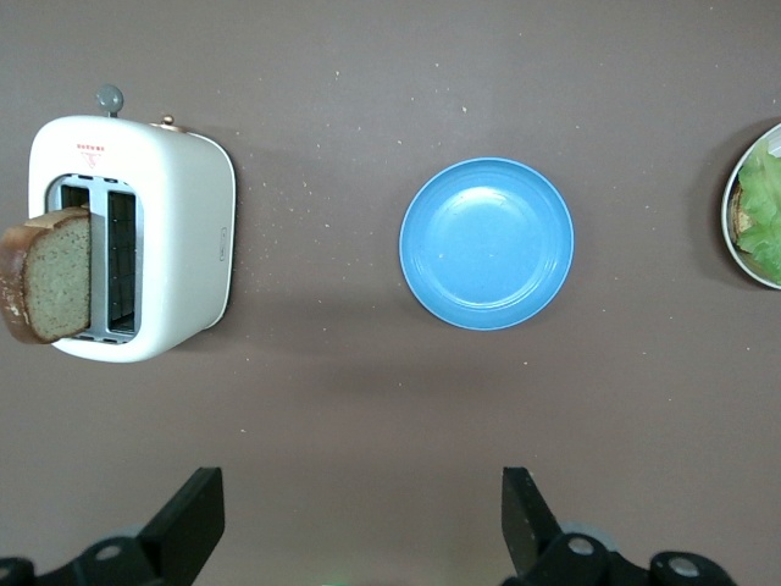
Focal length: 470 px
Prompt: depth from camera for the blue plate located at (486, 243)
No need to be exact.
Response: roughly 22 inches

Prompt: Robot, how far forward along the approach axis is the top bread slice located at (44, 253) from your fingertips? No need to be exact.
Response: roughly 8 inches

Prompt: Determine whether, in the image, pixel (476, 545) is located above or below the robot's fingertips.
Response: below

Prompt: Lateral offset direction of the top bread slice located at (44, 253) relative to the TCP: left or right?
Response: left

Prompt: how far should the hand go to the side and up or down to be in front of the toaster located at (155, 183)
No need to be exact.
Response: 8 inches to the left; 5 inches up

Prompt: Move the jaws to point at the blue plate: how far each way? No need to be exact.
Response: 5 inches to the right; 4 inches up

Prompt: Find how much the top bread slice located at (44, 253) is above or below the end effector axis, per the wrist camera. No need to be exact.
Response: 3 inches up

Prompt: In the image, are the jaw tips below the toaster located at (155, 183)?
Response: yes

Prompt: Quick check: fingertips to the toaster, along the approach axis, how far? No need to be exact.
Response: roughly 10 inches

